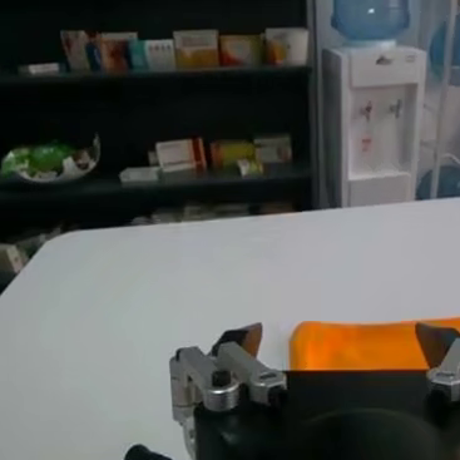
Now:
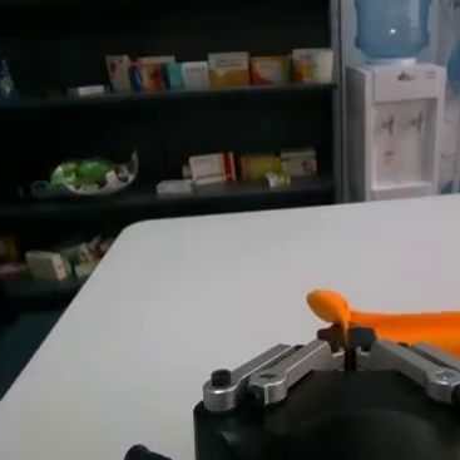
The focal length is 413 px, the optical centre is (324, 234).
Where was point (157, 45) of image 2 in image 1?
[117, 20]
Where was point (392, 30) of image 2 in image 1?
[371, 10]
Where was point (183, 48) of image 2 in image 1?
[146, 24]
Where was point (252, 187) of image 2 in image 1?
[223, 175]
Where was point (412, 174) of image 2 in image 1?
[391, 164]
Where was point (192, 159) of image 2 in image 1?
[159, 145]
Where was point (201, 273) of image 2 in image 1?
[126, 304]
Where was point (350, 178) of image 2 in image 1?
[326, 167]
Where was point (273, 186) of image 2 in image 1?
[245, 174]
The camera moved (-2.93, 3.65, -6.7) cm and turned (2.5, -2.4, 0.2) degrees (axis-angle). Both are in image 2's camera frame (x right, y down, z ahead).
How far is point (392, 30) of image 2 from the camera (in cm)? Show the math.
Same point in image 1: (371, 10)
Lens distortion: small
With the camera's turn undone = (371, 10) rotated by (-2.5, 2.4, -0.2) degrees = (387, 31)
Disparity in x = 387 - 392 = -5 px, too small to triangulate
Depth ~ 142.5 cm
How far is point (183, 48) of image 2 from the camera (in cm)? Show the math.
Same point in image 1: (146, 24)
Lens distortion: small
With the camera's turn undone = (146, 24) rotated by (-2.5, 2.4, -0.2) degrees = (169, 50)
Disparity in x = 169 - 183 = -14 px
Pixels from centre = 169 - 324 = -155 px
Depth = (focal length * move right - pixels from centre * move ahead) / disparity = (413 * (-2.93) - (-155) * (-6.7)) / (-14) = (-1210.09 - 1038.5) / (-14) = -2248.59 / (-14) = 160.6 cm
